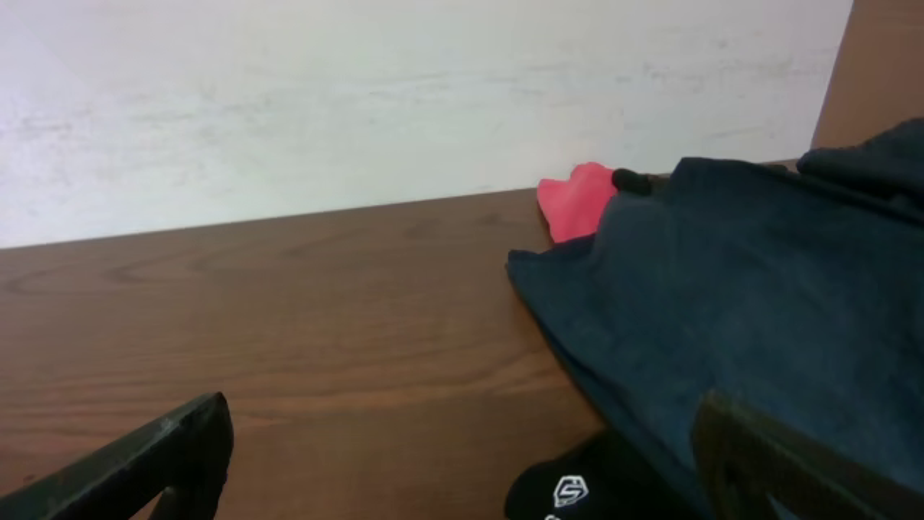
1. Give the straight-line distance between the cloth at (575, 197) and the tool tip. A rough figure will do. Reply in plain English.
I'd put it at 431 mm.
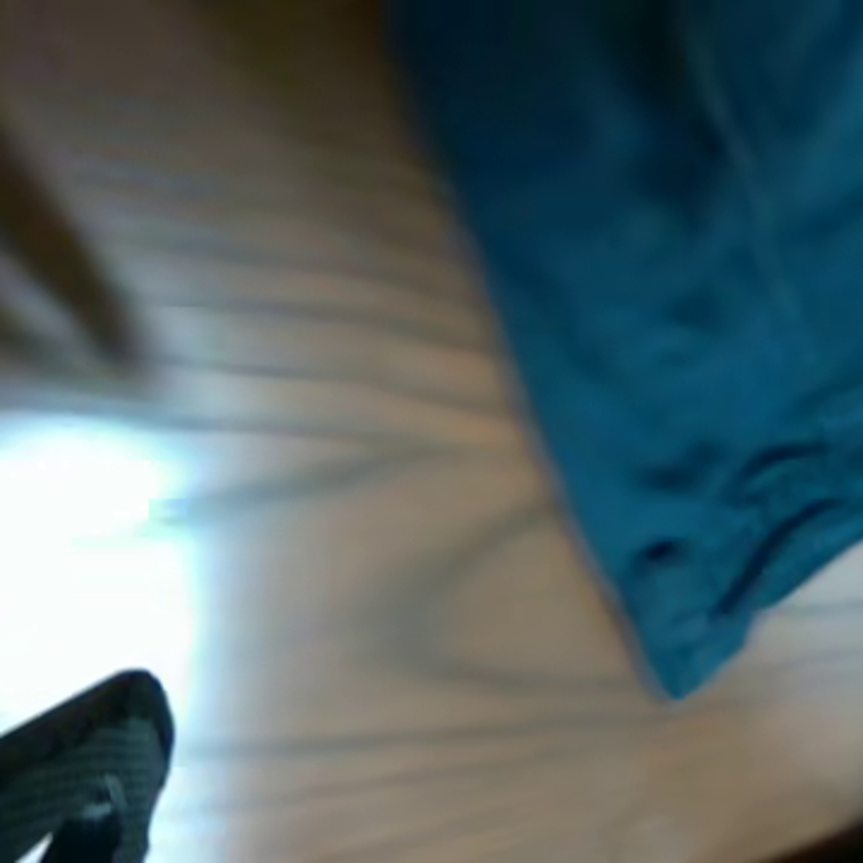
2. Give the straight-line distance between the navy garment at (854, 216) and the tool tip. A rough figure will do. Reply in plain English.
I'd put it at 133 mm.
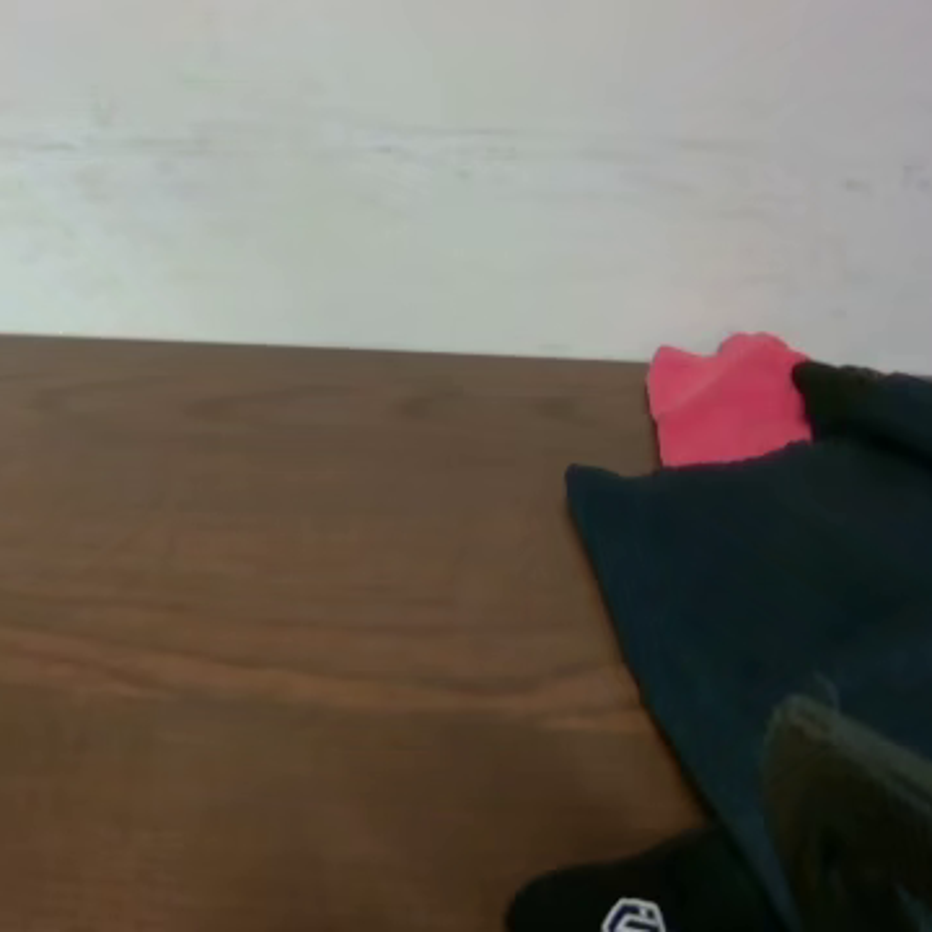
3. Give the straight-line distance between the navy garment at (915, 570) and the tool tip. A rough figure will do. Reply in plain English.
I'd put it at 333 mm.
